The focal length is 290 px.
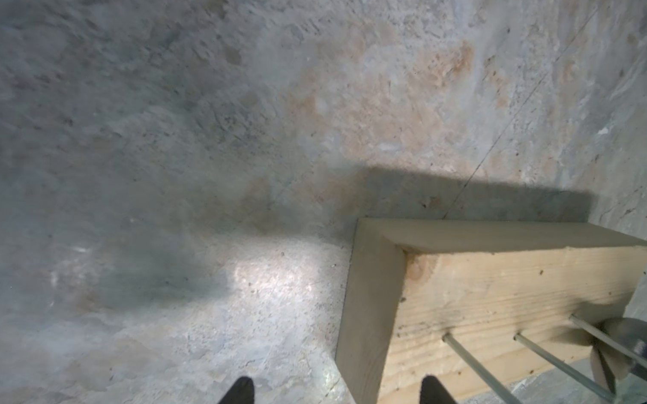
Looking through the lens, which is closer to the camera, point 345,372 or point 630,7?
point 345,372

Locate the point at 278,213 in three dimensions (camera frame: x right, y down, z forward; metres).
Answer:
(-0.018, 0.005, 0.118)

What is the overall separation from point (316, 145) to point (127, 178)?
6.6 centimetres

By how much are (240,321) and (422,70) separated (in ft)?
0.421

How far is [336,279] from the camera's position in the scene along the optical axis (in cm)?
13.6

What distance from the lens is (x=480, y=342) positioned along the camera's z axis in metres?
0.128

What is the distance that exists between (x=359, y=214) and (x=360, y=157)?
2.4 centimetres

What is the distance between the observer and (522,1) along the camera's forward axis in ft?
0.448

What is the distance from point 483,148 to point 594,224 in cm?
14.6

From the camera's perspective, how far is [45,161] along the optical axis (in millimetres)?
90

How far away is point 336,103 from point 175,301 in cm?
9.5

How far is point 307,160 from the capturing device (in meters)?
0.117

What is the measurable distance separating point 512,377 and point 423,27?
17.1 cm

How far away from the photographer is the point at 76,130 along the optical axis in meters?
0.090

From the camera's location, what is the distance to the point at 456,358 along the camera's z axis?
125 millimetres

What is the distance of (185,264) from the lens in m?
0.110

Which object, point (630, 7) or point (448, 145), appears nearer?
point (448, 145)

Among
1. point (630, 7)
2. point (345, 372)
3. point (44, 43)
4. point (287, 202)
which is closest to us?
point (44, 43)

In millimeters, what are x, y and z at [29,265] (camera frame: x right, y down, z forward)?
(-92, 19, 94)

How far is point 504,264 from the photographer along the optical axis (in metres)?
0.120

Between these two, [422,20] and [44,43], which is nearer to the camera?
[44,43]

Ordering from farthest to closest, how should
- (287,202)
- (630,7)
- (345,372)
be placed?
(630,7), (345,372), (287,202)

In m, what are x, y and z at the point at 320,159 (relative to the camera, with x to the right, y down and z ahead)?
(-0.001, -0.016, 0.119)
